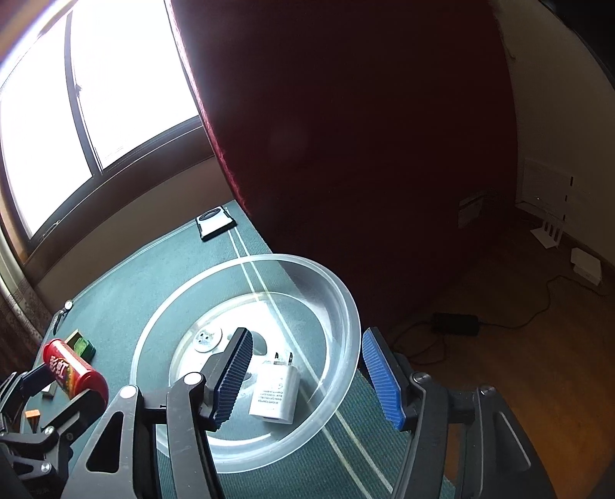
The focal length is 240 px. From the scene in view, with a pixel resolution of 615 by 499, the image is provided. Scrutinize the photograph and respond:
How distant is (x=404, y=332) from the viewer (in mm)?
926

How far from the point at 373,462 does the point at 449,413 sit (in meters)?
0.10

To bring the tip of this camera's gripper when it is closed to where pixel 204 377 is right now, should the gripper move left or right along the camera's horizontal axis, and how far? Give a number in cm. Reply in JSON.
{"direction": "left", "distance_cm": 3.9}

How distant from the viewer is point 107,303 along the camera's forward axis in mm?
356

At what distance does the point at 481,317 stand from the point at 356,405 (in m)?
1.01

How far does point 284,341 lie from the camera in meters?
0.21

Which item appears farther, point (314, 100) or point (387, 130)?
point (387, 130)

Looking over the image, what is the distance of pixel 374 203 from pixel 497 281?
0.88m

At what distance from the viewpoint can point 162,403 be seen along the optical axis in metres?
0.06

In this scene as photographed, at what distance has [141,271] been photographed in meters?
0.42

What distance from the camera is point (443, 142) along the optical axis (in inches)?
25.70

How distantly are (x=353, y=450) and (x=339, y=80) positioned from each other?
0.67 m

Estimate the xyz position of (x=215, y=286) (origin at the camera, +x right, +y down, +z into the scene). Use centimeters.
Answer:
(-11.6, 2.0, 27.7)

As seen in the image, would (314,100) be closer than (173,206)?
Yes

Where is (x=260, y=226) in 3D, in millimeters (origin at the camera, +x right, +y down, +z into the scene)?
(-114, -102, 537)

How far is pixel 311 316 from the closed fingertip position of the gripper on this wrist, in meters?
0.10

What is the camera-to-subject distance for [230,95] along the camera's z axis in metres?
0.37

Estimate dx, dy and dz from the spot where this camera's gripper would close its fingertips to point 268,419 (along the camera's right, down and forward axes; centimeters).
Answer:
(-3.0, 7.1, 1.5)

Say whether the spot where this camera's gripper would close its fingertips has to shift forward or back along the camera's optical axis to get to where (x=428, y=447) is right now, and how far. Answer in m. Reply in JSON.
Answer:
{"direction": "back", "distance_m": 0.086}

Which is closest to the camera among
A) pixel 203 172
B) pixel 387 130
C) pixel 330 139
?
pixel 330 139

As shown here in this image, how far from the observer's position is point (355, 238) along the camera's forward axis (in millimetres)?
660

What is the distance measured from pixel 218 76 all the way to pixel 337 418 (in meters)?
0.58

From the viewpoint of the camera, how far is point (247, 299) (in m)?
0.27

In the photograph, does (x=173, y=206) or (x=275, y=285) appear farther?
(x=173, y=206)

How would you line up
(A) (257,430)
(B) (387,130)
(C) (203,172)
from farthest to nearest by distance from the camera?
(C) (203,172) > (B) (387,130) > (A) (257,430)

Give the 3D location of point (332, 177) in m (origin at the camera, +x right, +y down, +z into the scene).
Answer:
(0.058, -0.229, 0.552)

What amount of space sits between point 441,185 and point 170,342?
0.90 metres
